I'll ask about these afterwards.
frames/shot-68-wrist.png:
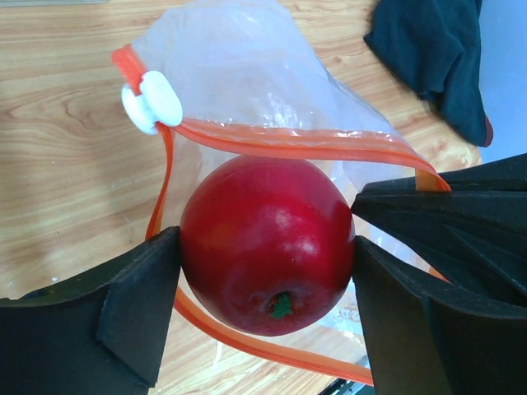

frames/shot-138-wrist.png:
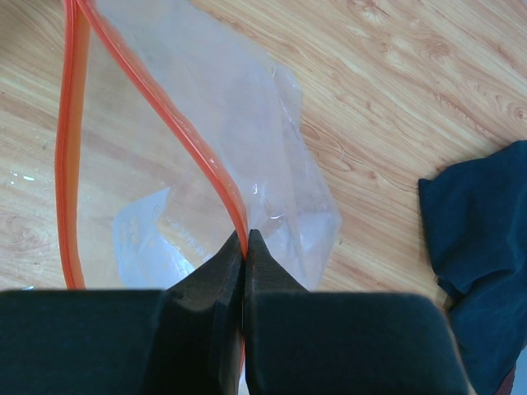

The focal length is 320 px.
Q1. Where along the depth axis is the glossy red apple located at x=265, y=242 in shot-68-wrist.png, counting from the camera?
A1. About 11.0 cm from the camera.

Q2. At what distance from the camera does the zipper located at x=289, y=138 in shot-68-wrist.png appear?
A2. The depth is 12.5 cm.

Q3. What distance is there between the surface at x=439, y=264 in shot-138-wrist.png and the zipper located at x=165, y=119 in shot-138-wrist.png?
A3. I'd say 34.5 cm.

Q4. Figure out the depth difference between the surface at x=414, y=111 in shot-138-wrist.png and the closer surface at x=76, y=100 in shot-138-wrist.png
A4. Just about 9.9 cm.

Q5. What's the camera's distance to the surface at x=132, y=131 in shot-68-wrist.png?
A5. 29.9 cm from the camera.

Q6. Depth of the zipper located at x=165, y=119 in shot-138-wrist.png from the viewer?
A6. It's roughly 31.9 cm from the lens.

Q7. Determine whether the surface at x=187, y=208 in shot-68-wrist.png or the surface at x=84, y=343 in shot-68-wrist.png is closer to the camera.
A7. The surface at x=84, y=343 in shot-68-wrist.png is nearer.

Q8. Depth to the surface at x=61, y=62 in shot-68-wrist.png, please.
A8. It's roughly 27.6 cm from the lens.

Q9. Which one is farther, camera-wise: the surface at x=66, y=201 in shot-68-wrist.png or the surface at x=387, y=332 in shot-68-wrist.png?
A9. The surface at x=66, y=201 in shot-68-wrist.png is farther.

